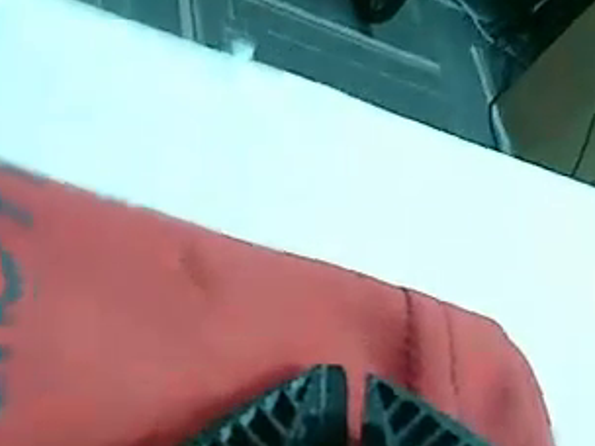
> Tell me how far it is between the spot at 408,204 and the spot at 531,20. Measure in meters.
approx. 1.8 meters
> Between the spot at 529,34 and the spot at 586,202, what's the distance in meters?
approx. 1.7 meters
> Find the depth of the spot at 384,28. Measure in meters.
approx. 1.6 meters
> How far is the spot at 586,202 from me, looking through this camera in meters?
approx. 0.3 meters
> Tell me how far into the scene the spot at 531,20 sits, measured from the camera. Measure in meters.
approx. 1.9 meters
